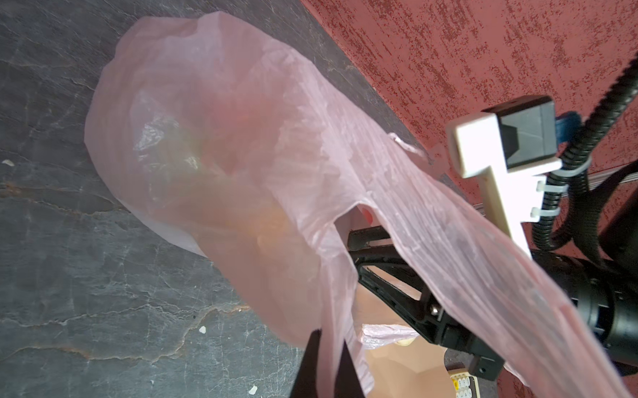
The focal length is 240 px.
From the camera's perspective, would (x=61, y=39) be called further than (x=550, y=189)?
Yes

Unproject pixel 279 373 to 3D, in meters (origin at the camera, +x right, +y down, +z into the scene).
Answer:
(-0.043, 0.183, 0.270)

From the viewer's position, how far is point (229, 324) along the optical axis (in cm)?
25.2

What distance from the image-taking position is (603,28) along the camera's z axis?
43.7cm

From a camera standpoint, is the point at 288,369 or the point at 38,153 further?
the point at 288,369

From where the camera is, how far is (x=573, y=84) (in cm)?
52.2

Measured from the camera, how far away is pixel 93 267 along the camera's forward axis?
7.89 inches

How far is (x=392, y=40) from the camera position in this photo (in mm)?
539

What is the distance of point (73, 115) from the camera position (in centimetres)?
21.9

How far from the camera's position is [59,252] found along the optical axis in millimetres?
191

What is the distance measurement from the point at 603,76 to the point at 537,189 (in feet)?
2.092

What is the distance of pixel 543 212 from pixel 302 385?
164 mm

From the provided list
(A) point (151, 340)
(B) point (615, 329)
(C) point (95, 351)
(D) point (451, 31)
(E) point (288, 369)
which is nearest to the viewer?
(B) point (615, 329)

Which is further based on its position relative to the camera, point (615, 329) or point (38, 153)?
point (38, 153)

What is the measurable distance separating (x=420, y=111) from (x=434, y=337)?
62.1 centimetres

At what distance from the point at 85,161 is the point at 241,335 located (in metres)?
0.207

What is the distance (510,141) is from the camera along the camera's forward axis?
128mm

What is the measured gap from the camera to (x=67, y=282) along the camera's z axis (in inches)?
7.45

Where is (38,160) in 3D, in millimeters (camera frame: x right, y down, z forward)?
(-218, -28, 198)

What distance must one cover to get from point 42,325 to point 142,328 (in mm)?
59

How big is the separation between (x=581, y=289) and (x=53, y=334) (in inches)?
13.89

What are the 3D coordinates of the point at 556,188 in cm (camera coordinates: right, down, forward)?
(13.9, -0.6, 13.8)

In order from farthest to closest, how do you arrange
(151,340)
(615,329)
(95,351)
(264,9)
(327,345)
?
1. (264,9)
2. (151,340)
3. (95,351)
4. (615,329)
5. (327,345)
